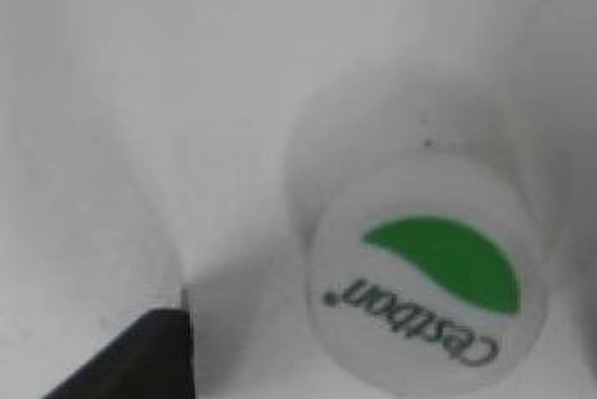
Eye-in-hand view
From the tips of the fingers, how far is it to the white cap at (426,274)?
3.6 cm
